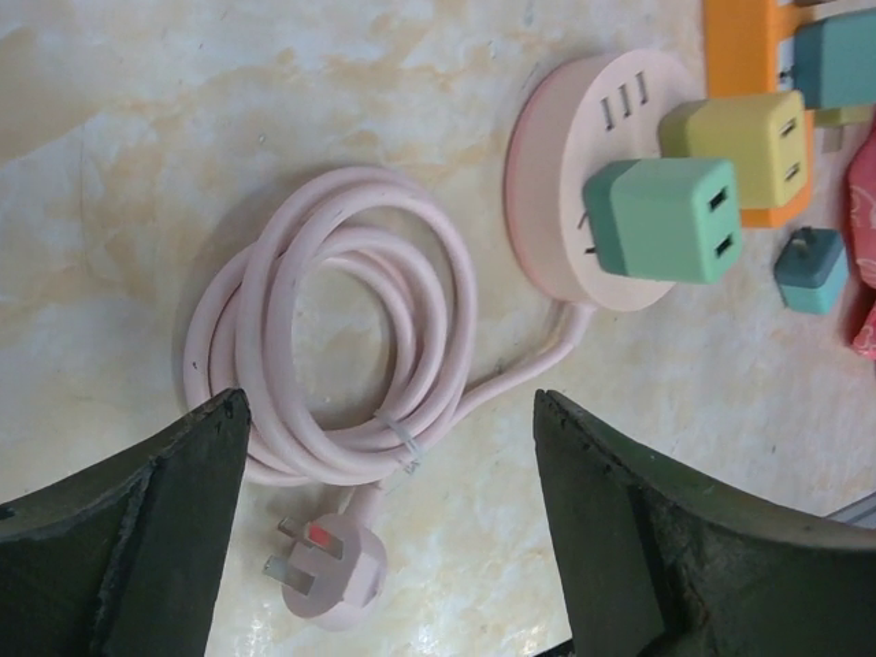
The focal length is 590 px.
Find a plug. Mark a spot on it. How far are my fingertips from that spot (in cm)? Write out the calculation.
Where the fingertips would meet: pixel (390, 405), depth ≈ 14.9 cm
Plug: pixel (330, 574), depth ≈ 19.2 cm
Forward = object depth - fingertip depth = 19.2 - 14.9 = 4.3 cm
Right of the fingertips ≈ -1.9 cm
Down from the fingertips ≈ 6.1 cm
Straight-line distance = √(forward² + right² + down²) = √(4.3² + (-1.9)² + 6.1²) = 7.7 cm
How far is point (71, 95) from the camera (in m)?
0.15
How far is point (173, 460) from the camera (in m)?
0.10
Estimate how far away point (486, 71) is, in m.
0.23
